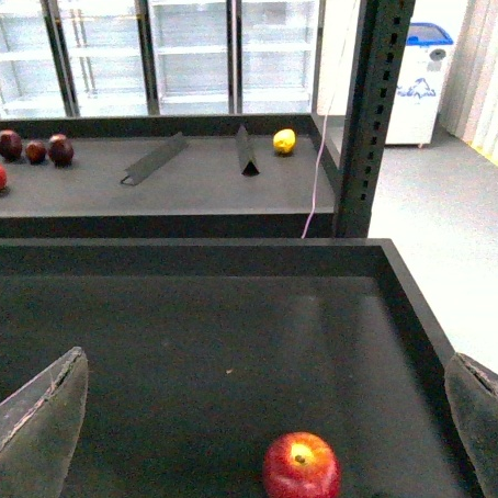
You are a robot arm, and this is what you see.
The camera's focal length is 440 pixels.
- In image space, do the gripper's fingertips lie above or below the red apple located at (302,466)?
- Above
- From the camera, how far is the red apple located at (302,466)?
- Roughly 444 mm
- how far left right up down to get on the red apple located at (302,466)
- 65 mm right, 328 mm down
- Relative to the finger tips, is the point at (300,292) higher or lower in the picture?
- Higher
